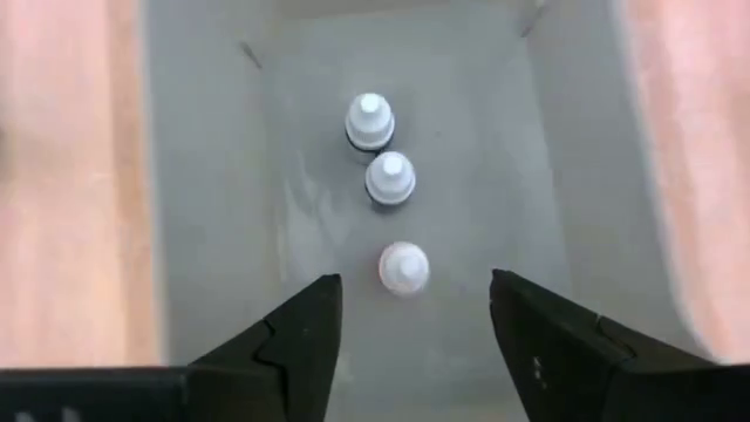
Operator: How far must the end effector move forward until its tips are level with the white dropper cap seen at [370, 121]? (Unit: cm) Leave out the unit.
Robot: 3.2
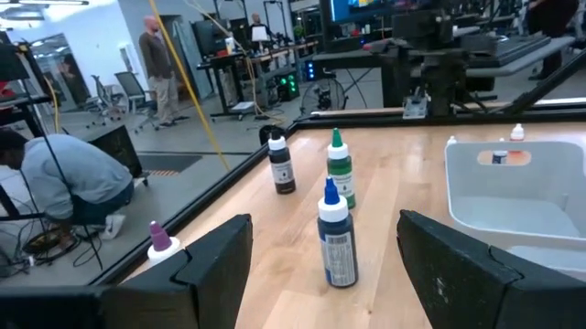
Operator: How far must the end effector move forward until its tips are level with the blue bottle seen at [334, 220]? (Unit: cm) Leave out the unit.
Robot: 14.5
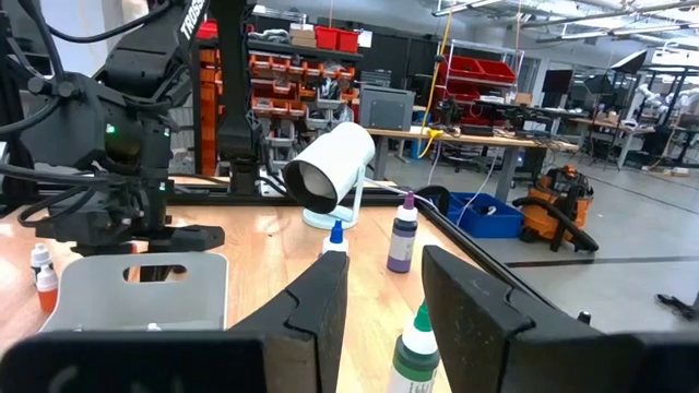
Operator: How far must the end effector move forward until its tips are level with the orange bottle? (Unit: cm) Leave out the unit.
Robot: 20.8
